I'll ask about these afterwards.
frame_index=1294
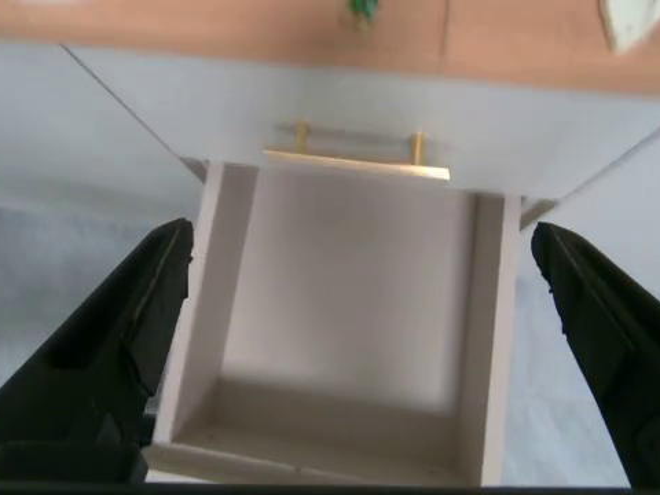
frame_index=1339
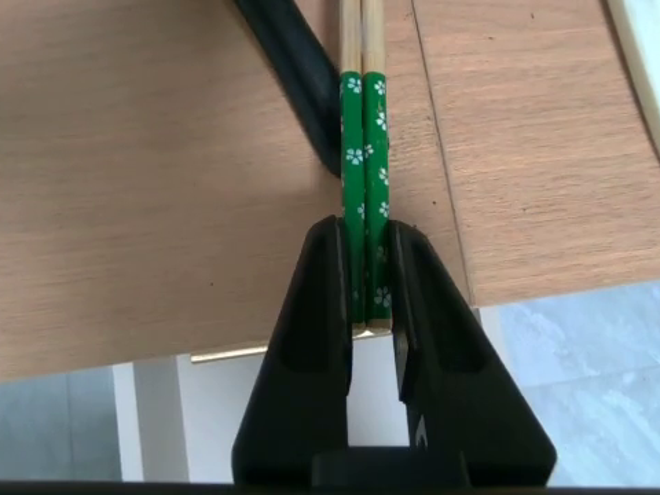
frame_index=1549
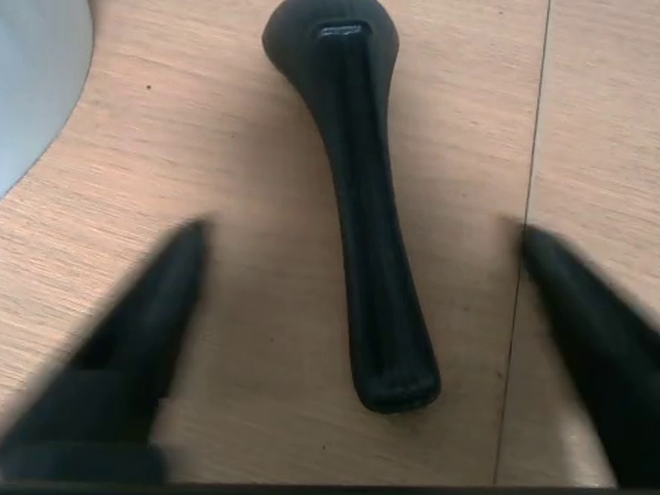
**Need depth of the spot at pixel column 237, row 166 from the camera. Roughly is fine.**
15 cm

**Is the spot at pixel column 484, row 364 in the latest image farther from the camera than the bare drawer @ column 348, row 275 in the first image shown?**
no

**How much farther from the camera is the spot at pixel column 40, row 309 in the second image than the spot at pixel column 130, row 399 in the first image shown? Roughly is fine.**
6 cm

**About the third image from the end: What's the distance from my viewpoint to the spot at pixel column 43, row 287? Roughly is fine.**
105 cm

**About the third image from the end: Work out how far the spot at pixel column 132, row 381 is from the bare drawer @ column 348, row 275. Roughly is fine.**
56 cm

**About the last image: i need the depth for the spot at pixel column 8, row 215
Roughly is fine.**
15 cm

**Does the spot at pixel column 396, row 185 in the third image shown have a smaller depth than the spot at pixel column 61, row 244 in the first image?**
yes

